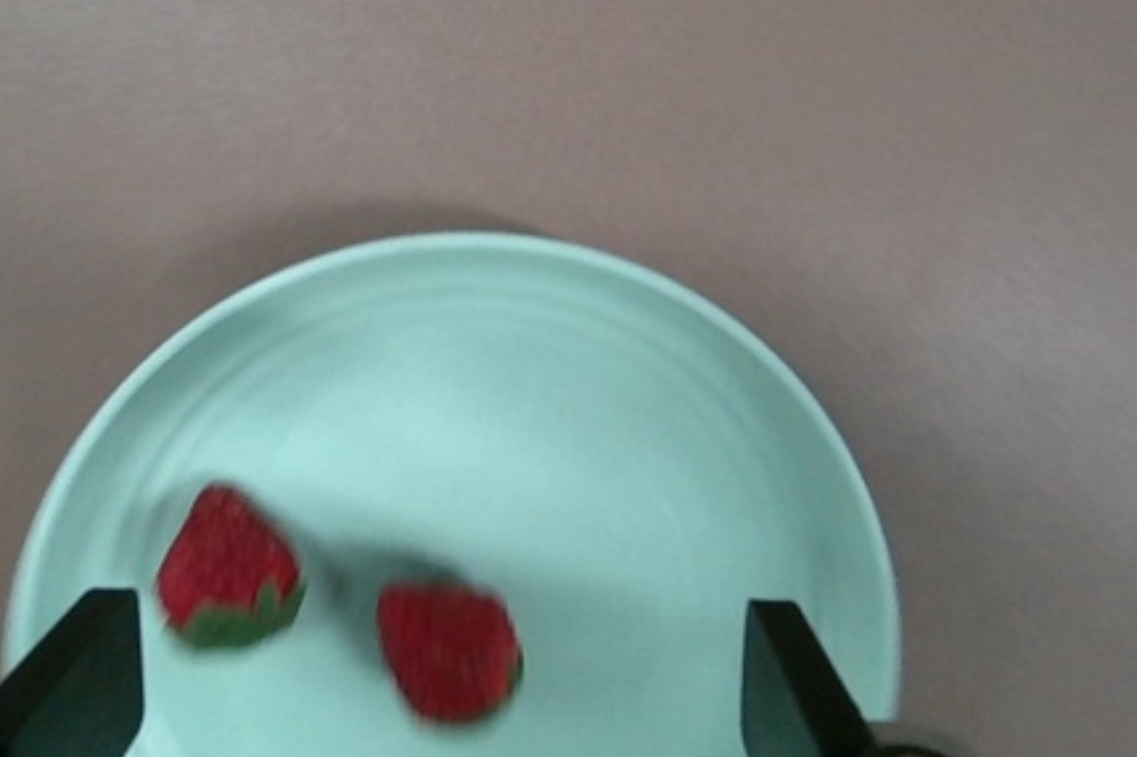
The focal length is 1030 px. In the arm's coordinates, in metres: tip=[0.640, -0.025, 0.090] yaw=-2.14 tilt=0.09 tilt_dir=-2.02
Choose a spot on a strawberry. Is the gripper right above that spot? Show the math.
Strawberry: pixel (231, 588)
Spot straight below the gripper: (435, 501)
Gap right in the picture ≈ -0.045 m
Gap up in the picture ≈ -0.010 m
Picture right, in the arm's axes = (cos(yaw), sin(yaw)) = (cos(-2.14), sin(-2.14)) = (-0.539, -0.842)
Picture up, in the arm's axes = (-sin(yaw), cos(yaw)) = (0.842, -0.539)
Move = gap right * picture right + gap up * picture up = -0.045 * (-0.539, -0.842) + (-0.010) * (0.842, -0.539) = (0.016, 0.043) m
Goal = tip + move = (0.640, -0.025) + (0.016, 0.043) = (0.656, 0.018) m
Distance to move = sqrt(0.016^2 + 0.043^2) = 0.046 m
Lined up (within 0.02 m)? 0.046 >= 0.02, so no
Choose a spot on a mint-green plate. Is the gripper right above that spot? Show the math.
Mint-green plate: pixel (519, 414)
Spot straight below the gripper: (435, 501)
Gap right in the picture ≈ 0.020 m
Gap up in the picture ≈ 0.021 m
Picture right, in the arm's axes = (cos(yaw), sin(yaw)) = (cos(-2.14), sin(-2.14)) = (-0.539, -0.842)
Picture up, in the arm's axes = (-sin(yaw), cos(yaw)) = (0.842, -0.539)
Move = gap right * picture right + gap up * picture up = 0.020 * (-0.539, -0.842) + 0.021 * (0.842, -0.539) = (0.007, -0.028) m
Goal = tip + move = (0.640, -0.025) + (0.007, -0.028) = (0.647, -0.053) m
Distance to move = sqrt(0.007^2 + (-0.028)^2) = 0.029 m
Lined up (within 0.02 m)? 0.029 >= 0.02, so no
